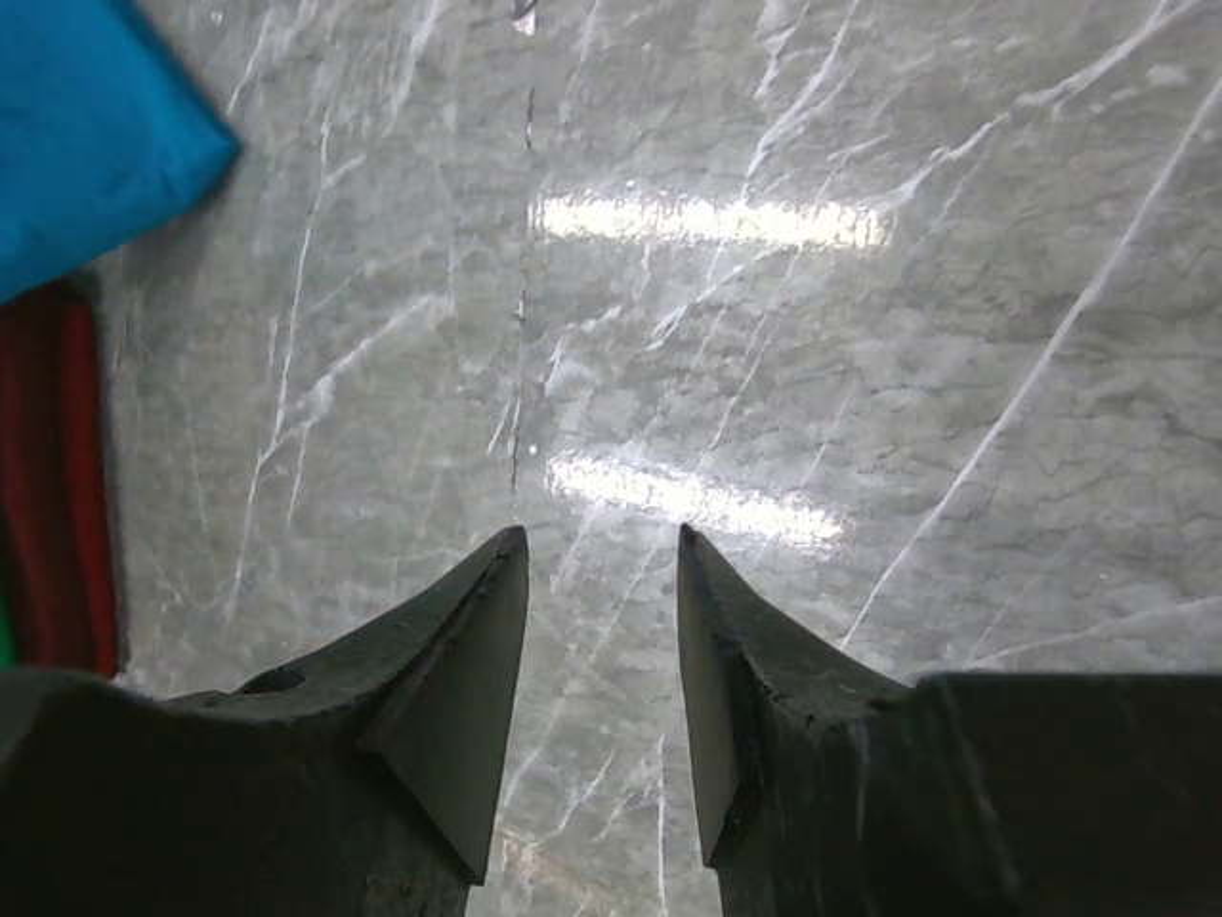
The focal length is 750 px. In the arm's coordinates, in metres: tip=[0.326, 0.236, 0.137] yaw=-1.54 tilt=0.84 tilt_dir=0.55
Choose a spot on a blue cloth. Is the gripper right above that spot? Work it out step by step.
Blue cloth: pixel (111, 144)
Going straight down, the gripper lands at: (791, 454)
Offset right in the picture: about -0.311 m
Offset up in the picture: about 0.129 m
Picture right, in the arm's axes = (cos(yaw), sin(yaw)) = (cos(-1.54), sin(-1.54)) = (0.031, -1.000)
Picture up, in the arm's axes = (-sin(yaw), cos(yaw)) = (1.000, 0.031)
Move = offset right * picture right + offset up * picture up = -0.311 * (0.031, -1.000) + 0.129 * (1.000, 0.031) = (0.119, 0.315) m
Target = tip + move = (0.326, 0.236) + (0.119, 0.315) = (0.445, 0.551) m
Distance to move = sqrt(0.119^2 + 0.315^2) = 0.337 m
Lined up (within 0.02 m)? 0.337 >= 0.02, so no
